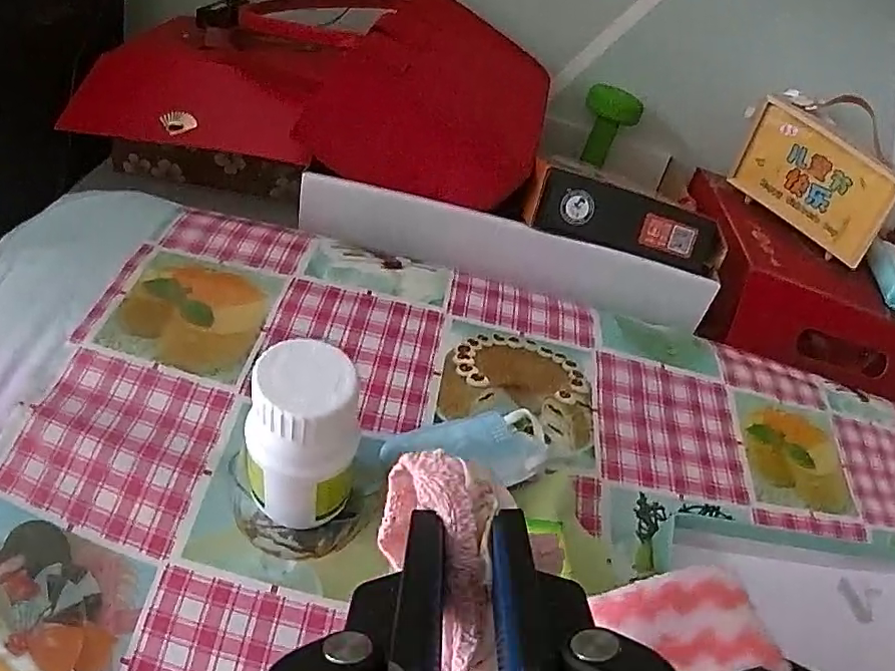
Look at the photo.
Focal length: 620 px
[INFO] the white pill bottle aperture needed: 2 inches
